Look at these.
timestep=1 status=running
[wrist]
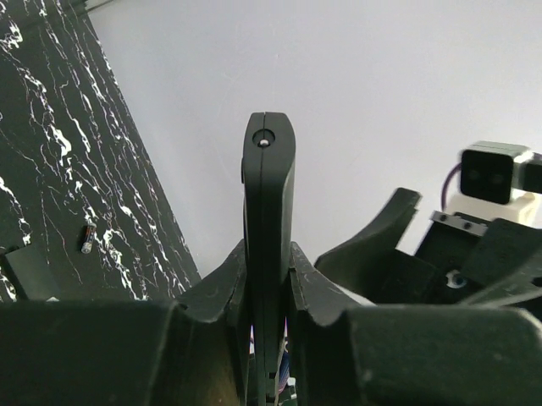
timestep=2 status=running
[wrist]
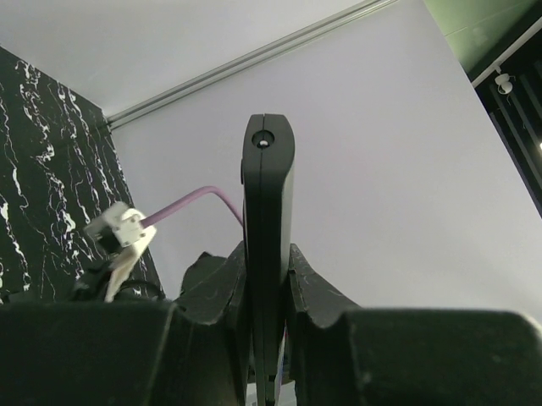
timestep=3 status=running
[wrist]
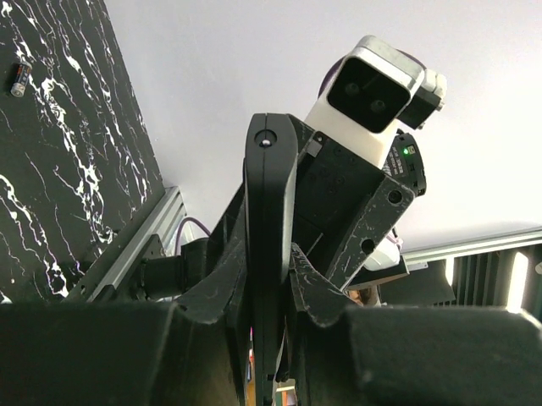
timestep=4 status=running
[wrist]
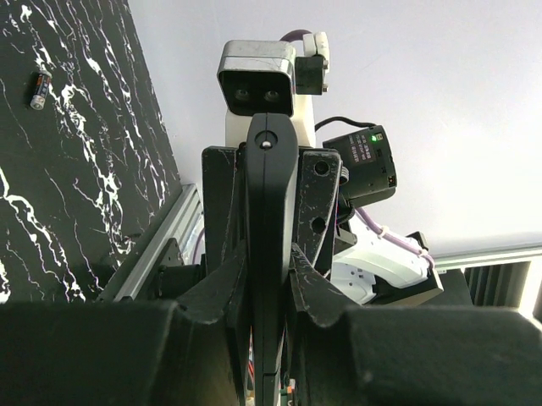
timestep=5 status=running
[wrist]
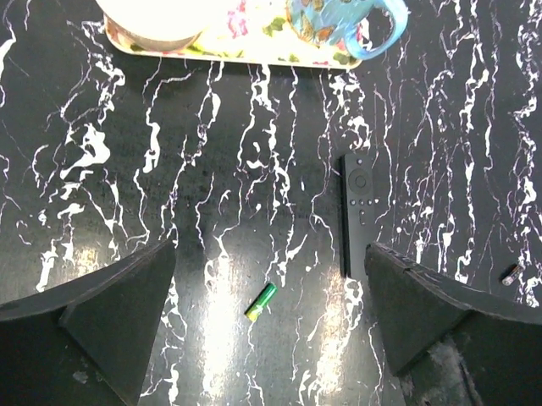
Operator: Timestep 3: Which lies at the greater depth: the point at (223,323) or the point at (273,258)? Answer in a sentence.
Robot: When the point at (223,323) and the point at (273,258) are compared by camera distance, the farther is the point at (273,258).
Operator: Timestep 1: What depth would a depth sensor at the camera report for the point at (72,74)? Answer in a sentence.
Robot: From where the picture was taken, the point at (72,74) is about 51.9 cm away.
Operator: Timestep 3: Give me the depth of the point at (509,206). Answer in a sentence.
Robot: Relative to the camera, the point at (509,206) sits at a depth of 82.4 cm.
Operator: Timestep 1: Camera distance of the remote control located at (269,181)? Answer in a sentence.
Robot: The remote control located at (269,181) lies at roughly 7.7 cm from the camera.
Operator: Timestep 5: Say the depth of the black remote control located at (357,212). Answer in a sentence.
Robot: The camera sees the black remote control located at (357,212) at a depth of 39.3 cm.
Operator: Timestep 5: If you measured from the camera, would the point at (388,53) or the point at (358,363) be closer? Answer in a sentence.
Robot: The nearer to the camera, of the point at (388,53) and the point at (358,363), is the point at (358,363).
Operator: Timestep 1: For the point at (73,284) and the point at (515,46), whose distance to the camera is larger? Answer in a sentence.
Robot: Between the point at (73,284) and the point at (515,46), the greater distance from the camera belongs to the point at (515,46).
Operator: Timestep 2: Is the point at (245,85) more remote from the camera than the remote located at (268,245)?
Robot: yes
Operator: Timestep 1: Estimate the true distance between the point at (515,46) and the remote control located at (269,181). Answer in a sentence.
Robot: Taking depth into account, the point at (515,46) and the remote control located at (269,181) are 87.4 cm apart.
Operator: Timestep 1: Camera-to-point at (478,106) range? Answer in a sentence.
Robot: Along the camera's viewing axis, the point at (478,106) is 71.6 cm out.
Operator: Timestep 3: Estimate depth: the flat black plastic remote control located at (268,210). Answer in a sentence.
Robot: The z-distance from the camera to the flat black plastic remote control located at (268,210) is 8.1 cm.
